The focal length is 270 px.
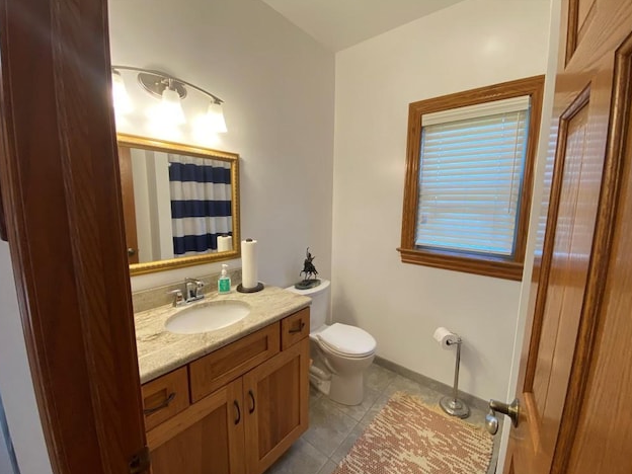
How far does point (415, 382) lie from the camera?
2088mm

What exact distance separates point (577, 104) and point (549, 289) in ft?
1.08

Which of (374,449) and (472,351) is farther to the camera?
(472,351)

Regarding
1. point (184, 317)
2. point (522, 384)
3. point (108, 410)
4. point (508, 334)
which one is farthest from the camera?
point (508, 334)

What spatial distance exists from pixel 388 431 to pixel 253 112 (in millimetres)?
2142

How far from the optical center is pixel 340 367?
1.77 m

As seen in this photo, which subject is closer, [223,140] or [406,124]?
[223,140]

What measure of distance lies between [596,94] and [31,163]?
0.72 m

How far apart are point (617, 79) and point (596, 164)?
0.32 ft

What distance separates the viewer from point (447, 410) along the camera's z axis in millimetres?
1809

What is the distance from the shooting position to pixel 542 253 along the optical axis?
560mm

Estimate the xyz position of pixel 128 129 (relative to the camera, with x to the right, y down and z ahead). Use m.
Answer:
(-0.83, -0.48, 1.18)

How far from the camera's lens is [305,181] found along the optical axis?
6.81ft

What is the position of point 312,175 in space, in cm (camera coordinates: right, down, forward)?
(-3, -49, 213)

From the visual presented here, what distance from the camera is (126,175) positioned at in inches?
47.3

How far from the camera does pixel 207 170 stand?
1485mm

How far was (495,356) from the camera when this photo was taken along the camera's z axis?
5.73 feet

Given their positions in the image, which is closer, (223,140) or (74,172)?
(74,172)

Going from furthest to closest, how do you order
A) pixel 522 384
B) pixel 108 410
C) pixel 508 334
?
1. pixel 508 334
2. pixel 522 384
3. pixel 108 410

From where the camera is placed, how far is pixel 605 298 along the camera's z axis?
0.31 m

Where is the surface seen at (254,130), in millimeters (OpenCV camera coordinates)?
(-388, -675, 1688)

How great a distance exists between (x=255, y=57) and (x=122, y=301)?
173 centimetres

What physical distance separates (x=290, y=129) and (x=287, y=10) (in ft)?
2.31
